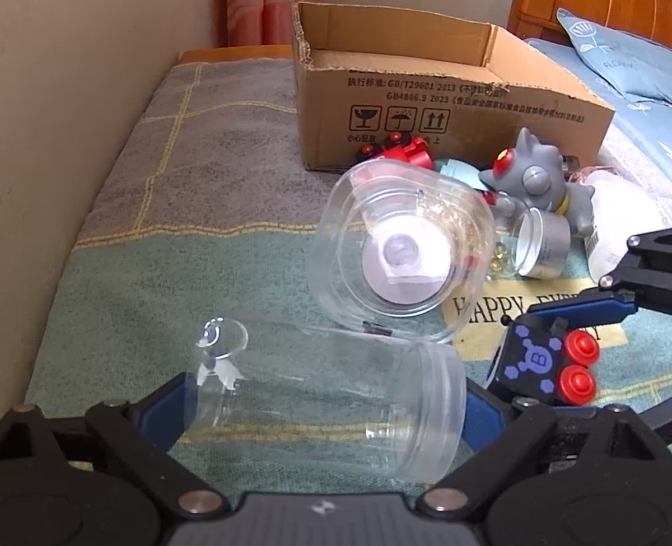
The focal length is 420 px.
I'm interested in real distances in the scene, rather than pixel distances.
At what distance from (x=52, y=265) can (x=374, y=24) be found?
411 mm

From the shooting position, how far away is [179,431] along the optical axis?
0.120 m

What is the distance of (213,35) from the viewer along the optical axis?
66.5cm

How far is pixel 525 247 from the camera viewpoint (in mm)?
216

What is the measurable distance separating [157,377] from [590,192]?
278 mm

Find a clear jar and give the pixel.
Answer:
(327, 402)

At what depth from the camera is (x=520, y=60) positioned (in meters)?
0.387

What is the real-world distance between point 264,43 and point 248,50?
0.973 ft

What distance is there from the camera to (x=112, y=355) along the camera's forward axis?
0.179 m

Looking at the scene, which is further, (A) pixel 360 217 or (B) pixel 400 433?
(A) pixel 360 217

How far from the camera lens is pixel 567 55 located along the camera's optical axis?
1.056 meters

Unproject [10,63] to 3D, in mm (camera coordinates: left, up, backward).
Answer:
(161, 106, -140)

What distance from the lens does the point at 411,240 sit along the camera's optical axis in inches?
6.47

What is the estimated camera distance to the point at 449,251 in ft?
0.532

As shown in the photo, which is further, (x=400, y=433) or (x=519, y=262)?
(x=519, y=262)

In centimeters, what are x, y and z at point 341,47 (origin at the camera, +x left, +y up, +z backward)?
(-0.8, 26.1, -43.4)

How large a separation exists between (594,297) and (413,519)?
6.20 inches
